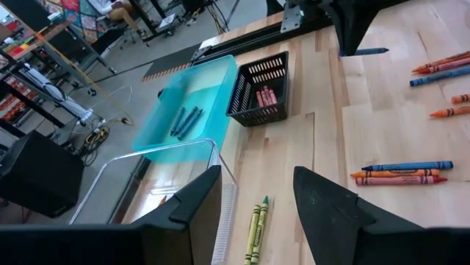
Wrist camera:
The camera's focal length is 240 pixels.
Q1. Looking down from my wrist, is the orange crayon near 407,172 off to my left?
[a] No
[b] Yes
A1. [a] No

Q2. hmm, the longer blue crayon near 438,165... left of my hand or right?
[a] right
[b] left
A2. [a] right

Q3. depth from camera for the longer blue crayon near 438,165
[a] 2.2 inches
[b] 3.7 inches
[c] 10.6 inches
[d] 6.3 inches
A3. [c] 10.6 inches

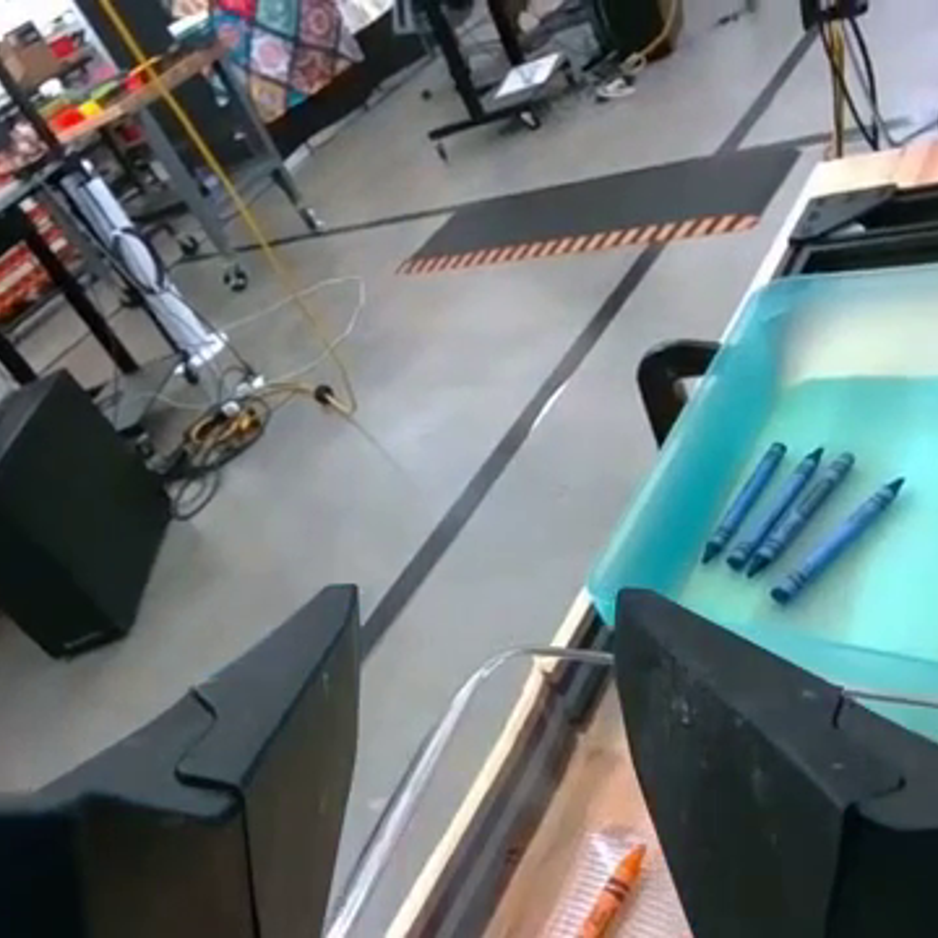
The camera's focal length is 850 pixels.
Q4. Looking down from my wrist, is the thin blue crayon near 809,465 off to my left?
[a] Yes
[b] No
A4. [b] No

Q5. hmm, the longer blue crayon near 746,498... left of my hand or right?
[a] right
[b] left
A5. [a] right

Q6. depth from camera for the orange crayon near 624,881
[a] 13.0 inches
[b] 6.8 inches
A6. [a] 13.0 inches

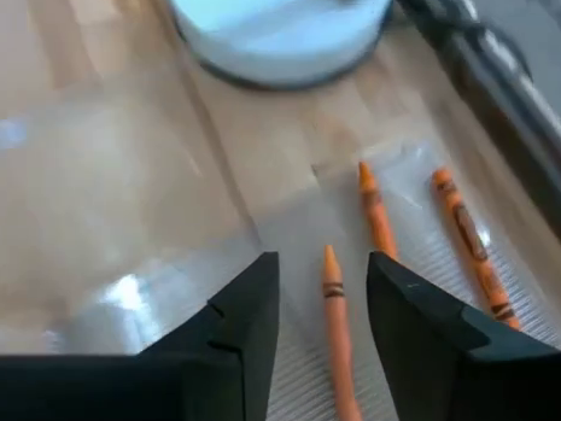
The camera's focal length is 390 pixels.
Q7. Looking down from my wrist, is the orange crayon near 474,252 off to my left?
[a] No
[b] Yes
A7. [a] No

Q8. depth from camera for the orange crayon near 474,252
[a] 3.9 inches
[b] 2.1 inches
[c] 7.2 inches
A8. [c] 7.2 inches

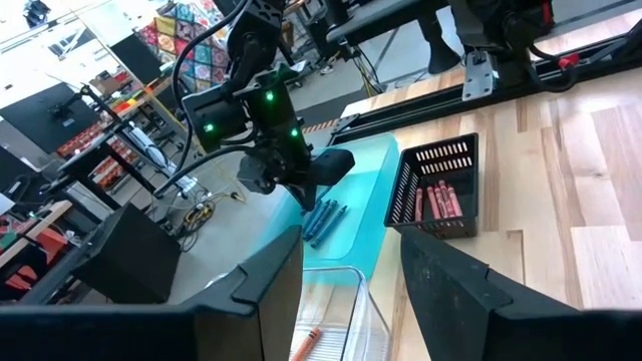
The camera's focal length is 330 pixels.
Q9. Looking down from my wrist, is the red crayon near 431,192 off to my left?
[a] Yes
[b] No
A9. [b] No

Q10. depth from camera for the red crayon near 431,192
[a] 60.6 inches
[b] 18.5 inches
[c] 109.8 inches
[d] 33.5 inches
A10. [b] 18.5 inches

